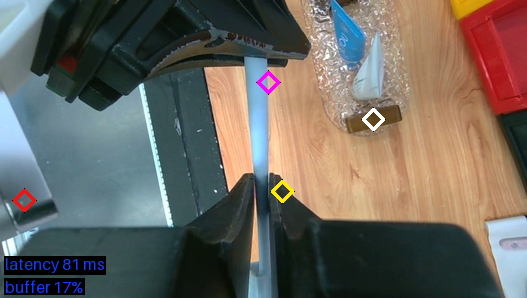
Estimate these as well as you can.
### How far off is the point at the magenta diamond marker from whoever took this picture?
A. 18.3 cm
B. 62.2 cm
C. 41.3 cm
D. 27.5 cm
C. 41.3 cm

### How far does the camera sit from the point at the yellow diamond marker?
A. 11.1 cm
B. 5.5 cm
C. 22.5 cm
A. 11.1 cm

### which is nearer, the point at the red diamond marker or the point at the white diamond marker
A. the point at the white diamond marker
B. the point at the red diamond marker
B. the point at the red diamond marker

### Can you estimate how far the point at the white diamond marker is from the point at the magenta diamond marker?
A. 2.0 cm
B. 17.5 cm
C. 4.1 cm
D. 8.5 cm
B. 17.5 cm

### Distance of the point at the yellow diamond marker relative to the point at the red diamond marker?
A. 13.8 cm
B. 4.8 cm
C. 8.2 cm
C. 8.2 cm

